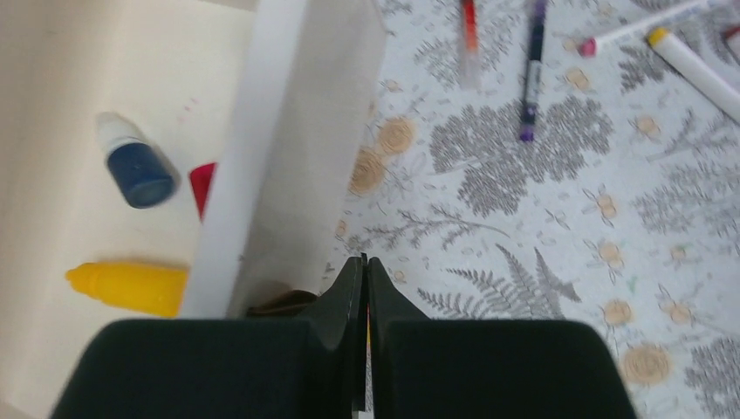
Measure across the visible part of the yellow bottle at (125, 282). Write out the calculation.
Actual size ≈ 2.0 cm
Opposite edges: (122, 307), (128, 263)
Size in pixels = √((128 - 122)² + (307 - 263)²) = 44 px
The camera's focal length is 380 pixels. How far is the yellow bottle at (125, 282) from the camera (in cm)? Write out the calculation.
Distance from the camera = focal length · actual size / size in pixels = 380 · 2.0 / 44 = 17.3 cm
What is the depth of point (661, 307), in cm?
26.1
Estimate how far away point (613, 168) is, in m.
0.27
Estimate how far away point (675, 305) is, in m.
0.26
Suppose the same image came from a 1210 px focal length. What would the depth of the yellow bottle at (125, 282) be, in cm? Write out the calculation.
Distance from the camera = focal length · actual size / size in pixels = 1210 · 2.0 / 44 = 55.0 cm
